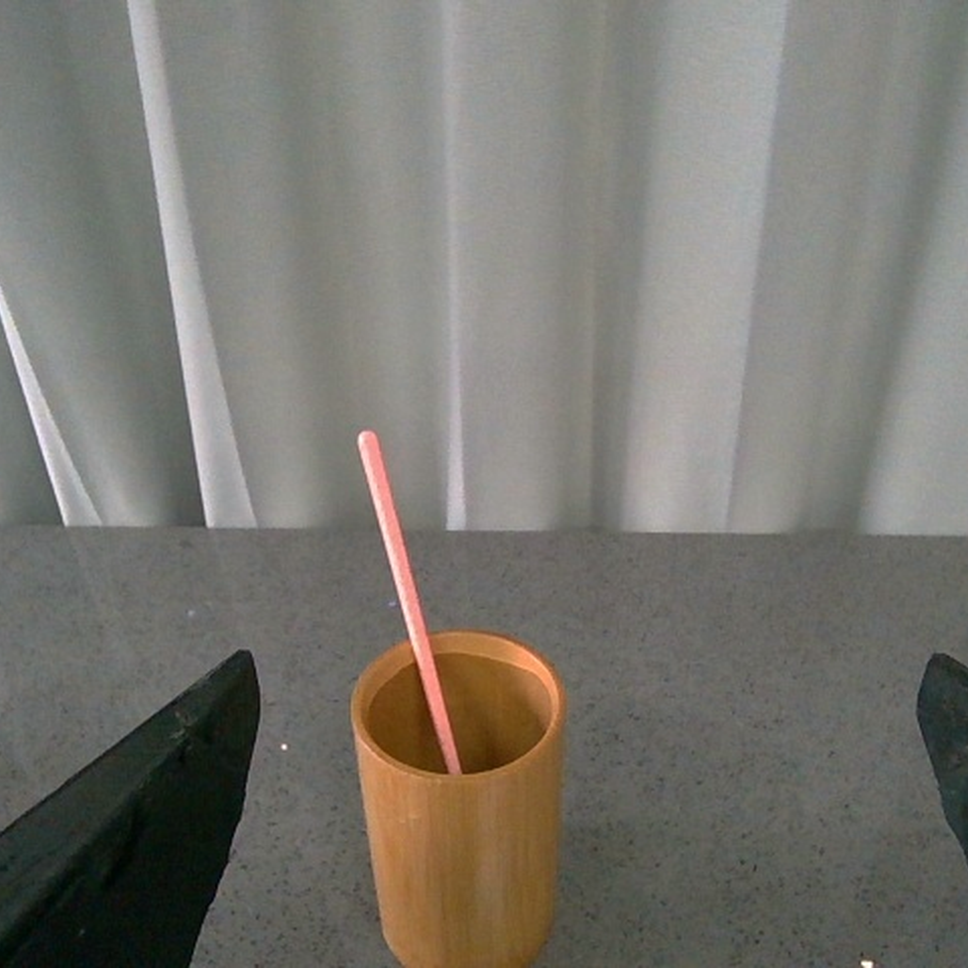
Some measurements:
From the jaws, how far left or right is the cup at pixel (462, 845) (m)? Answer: The left-right offset of the cup at pixel (462, 845) with respect to the end effector is 0.024 meters to the left.
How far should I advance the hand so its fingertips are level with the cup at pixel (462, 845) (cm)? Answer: The approach depth from the fingertips to the cup at pixel (462, 845) is about 11.2 centimeters.
